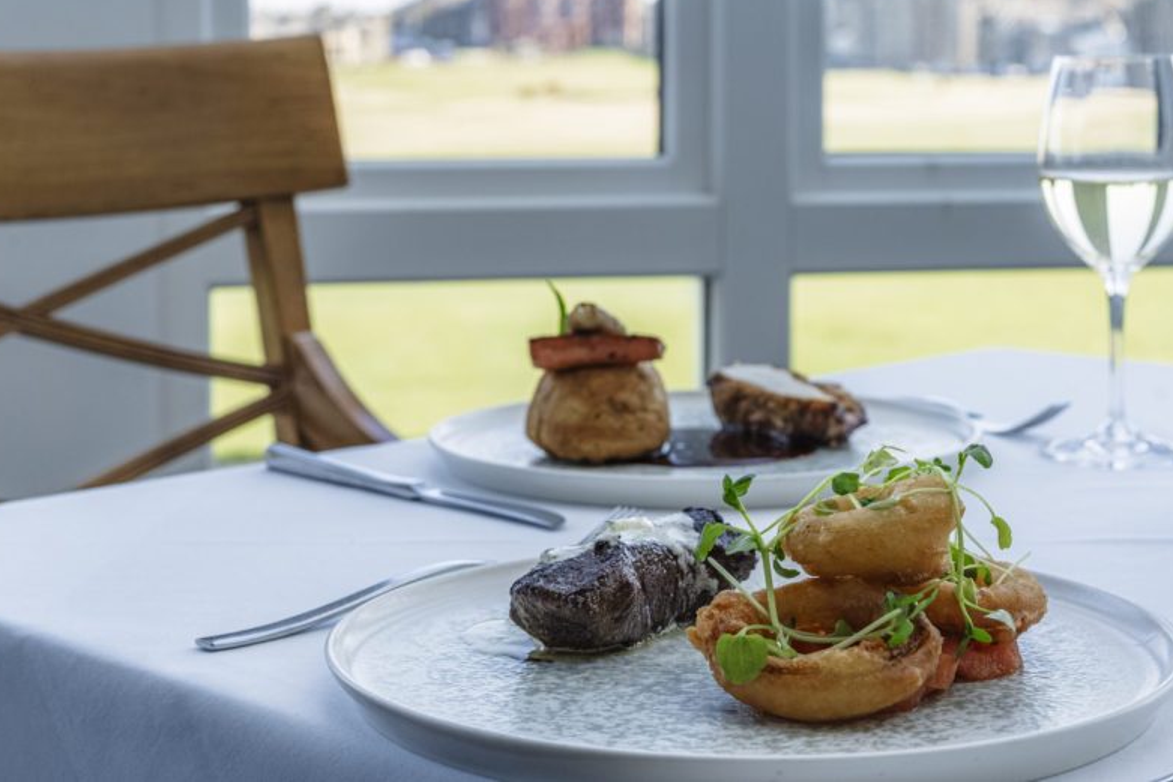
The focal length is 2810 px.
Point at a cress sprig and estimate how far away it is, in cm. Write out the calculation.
Location: (897, 607)
Endpoints: (735, 589), (1005, 520)
Size in the image = √((1005 - 735)² + (589 - 520)²) = 279 px
Real size ≈ 9.5 cm
Distance from the camera = focal length × real size / size in the image = 2810 × 9.5 / 279 = 95.7 cm
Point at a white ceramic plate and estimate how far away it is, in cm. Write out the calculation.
Location: (681, 487)
Endpoints: (446, 464), (973, 437)
Size in the image = √((973 - 446)² + (464 - 437)²) = 528 px
Real size ≈ 24.9 cm
Distance from the camera = focal length × real size / size in the image = 2810 × 24.9 / 528 = 132.5 cm
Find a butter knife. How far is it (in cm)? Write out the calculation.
Location: (407, 488)
Endpoints: (266, 455), (563, 521)
Size in the image = √((563 - 266)² + (521 - 455)²) = 304 px
Real size ≈ 14.1 cm
Distance from the camera = focal length × real size / size in the image = 2810 × 14.1 / 304 = 130.3 cm
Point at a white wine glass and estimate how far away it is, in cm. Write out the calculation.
Location: (1118, 207)
Endpoints: (1118, 57), (1118, 469)
Size in the image = 469 - 57 = 412 px
Real size ≈ 21.3 cm
Distance from the camera = focal length × real size / size in the image = 2810 × 21.3 / 412 = 145.3 cm
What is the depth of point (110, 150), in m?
1.93
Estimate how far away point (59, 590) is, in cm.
112.1
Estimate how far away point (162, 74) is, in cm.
196.0
